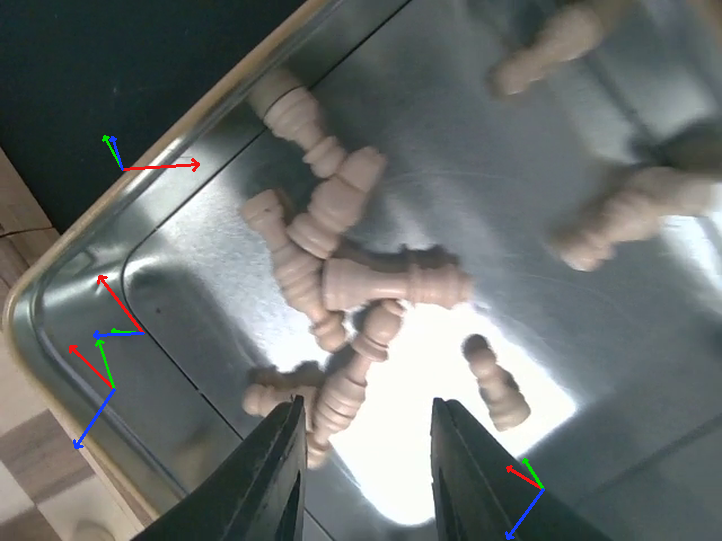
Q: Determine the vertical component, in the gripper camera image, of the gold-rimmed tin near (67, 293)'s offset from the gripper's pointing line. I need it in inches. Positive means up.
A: 0.3
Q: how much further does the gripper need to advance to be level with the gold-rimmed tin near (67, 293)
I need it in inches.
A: 1.7
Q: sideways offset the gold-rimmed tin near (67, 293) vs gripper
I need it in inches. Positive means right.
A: -3.6
